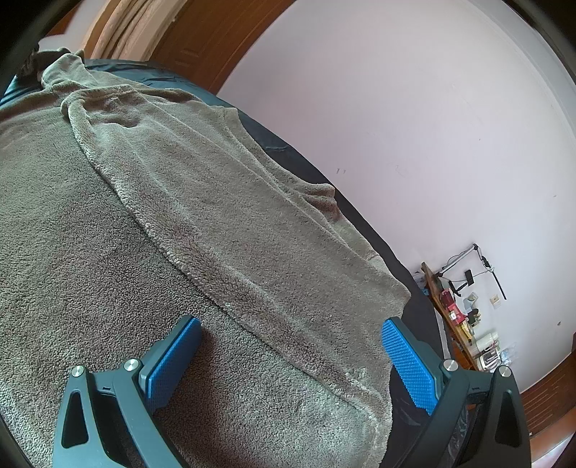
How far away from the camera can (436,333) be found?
39.1 cm

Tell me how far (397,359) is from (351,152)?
4.984 ft

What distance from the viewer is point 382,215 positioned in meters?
1.472

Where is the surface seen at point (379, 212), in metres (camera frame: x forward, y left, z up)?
(1.471, -0.614, 0.293)

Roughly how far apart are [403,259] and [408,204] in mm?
417

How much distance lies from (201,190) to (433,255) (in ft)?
5.521

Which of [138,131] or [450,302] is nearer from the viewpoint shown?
[138,131]

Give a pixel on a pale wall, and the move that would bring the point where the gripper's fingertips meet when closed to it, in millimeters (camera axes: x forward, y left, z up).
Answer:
(413, 126), offset (999, -797, 874)

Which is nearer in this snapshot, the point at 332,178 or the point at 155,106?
the point at 155,106

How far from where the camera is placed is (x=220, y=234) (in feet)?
0.567

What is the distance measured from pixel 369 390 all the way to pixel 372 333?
6.4 cm

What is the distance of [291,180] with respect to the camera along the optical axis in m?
0.320

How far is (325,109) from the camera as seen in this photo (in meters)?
1.306

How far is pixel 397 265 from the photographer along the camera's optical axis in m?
0.453

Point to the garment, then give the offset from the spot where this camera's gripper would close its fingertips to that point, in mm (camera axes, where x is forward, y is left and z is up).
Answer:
[107,270], offset (-31, 107, 27)

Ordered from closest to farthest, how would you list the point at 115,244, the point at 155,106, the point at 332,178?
the point at 115,244, the point at 155,106, the point at 332,178

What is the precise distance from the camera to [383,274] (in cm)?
27.1

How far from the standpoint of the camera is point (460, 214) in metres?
1.229

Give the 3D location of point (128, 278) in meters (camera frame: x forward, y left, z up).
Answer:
(0.107, 0.096, -0.014)
